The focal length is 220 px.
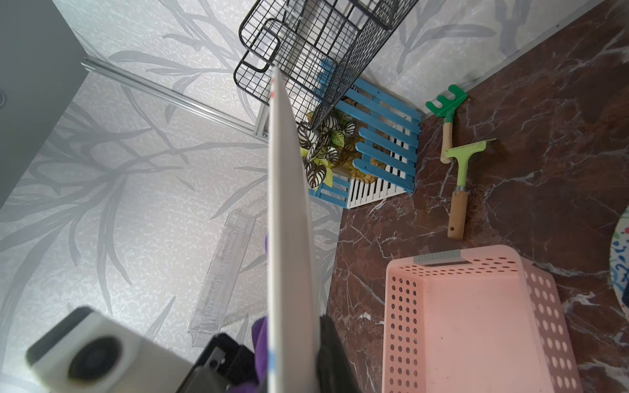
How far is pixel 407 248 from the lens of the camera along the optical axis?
0.493 m

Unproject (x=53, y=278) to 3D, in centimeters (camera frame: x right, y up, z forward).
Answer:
(-67.2, -20.0, 58.3)

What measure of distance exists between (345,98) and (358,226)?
14.38 inches

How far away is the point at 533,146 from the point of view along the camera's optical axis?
32.5cm

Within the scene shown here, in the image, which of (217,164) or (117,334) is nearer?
(117,334)

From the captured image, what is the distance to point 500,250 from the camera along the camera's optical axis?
0.256 meters

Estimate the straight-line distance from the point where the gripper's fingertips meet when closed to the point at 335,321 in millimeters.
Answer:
654

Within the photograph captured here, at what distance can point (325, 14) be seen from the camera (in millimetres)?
401

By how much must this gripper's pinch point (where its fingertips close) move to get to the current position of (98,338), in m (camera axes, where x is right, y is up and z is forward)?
(-0.115, -0.018, 0.021)

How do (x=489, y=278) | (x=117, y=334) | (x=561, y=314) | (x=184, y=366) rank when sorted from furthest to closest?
(x=489, y=278)
(x=561, y=314)
(x=184, y=366)
(x=117, y=334)

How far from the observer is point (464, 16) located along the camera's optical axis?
1.268 feet

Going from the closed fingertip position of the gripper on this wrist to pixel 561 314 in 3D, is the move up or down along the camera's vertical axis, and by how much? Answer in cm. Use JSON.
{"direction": "down", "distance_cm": 7.0}

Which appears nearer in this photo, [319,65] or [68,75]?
[319,65]

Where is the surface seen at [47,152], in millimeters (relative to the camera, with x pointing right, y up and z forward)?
(-740, 121, 628)

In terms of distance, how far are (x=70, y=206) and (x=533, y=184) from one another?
104.0cm

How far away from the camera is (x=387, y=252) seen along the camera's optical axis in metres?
0.547

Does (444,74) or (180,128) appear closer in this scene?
(444,74)

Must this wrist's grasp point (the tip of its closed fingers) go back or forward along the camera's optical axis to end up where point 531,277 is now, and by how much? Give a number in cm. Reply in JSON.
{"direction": "forward", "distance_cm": 14.2}

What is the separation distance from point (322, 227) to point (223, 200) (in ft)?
1.250

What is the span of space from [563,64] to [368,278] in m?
0.513

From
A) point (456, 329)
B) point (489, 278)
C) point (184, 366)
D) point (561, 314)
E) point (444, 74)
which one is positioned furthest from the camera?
point (444, 74)

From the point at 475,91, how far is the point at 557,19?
0.420 ft

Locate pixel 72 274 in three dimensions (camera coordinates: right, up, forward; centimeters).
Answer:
(-63.8, -19.5, 59.7)

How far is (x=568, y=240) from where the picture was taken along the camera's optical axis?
265 mm

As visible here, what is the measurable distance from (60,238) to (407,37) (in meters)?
0.977

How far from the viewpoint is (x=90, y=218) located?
0.635 metres

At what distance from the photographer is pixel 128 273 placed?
2.104 feet
